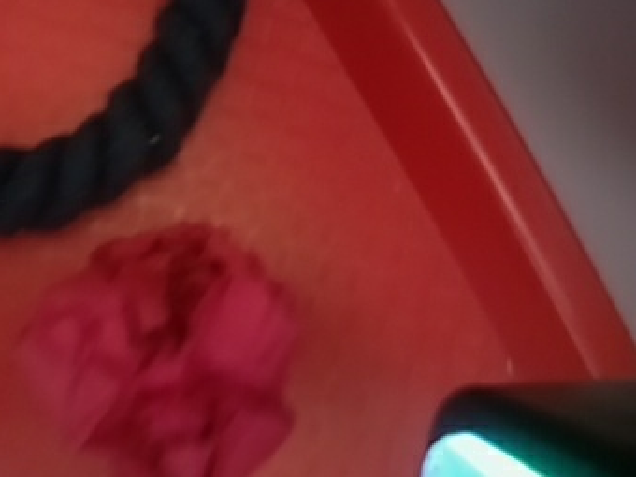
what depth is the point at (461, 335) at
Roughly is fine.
16cm.

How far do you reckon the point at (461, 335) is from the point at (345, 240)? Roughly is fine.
4cm.

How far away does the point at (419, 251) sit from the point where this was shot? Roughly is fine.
16cm.

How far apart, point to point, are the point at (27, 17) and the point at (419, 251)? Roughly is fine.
11cm.

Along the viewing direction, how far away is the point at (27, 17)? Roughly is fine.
14cm.

